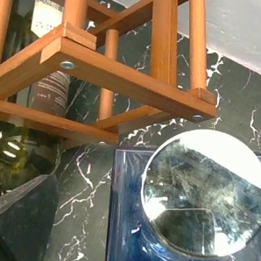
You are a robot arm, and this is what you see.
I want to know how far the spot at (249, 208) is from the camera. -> Approximately 11.7cm
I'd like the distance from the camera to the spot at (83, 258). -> Approximately 39.1cm
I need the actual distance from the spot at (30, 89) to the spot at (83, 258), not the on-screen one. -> Approximately 17.9cm
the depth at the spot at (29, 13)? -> Approximately 34.3cm
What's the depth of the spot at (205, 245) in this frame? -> Approximately 11.5cm
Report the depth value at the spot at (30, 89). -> Approximately 33.1cm
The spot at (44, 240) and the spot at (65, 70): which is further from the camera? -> The spot at (65, 70)
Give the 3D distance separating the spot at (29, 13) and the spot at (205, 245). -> Approximately 28.8cm
